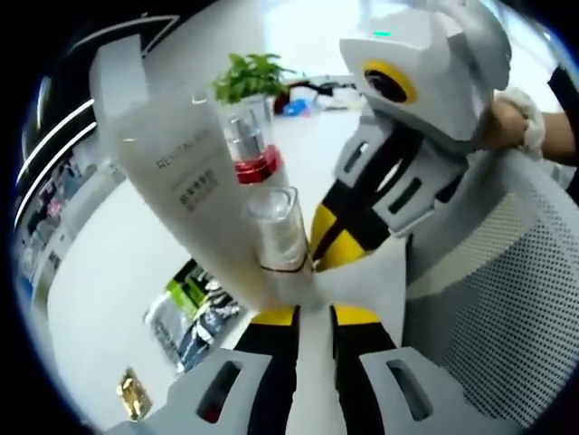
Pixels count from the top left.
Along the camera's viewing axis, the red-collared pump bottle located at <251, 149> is 4.3 in out.
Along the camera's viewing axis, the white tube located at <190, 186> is 2.7 in out.
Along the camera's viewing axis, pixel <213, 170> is 3.1 in out.
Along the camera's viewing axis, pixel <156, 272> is 8.3 in out.
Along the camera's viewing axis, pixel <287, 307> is 4.1 in out.
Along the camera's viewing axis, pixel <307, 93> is 27.6 in out.
